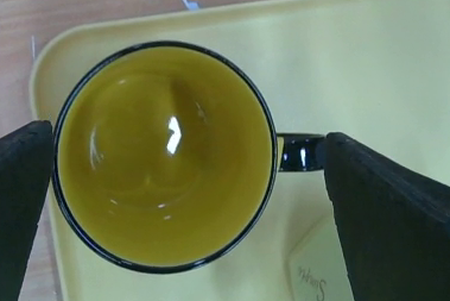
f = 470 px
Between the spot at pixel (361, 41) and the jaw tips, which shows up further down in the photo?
The jaw tips.
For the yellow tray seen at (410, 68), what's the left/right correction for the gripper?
Right by 0.140 meters.
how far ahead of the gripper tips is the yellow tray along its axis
0.118 meters.
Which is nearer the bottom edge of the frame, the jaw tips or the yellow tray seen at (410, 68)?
The jaw tips.
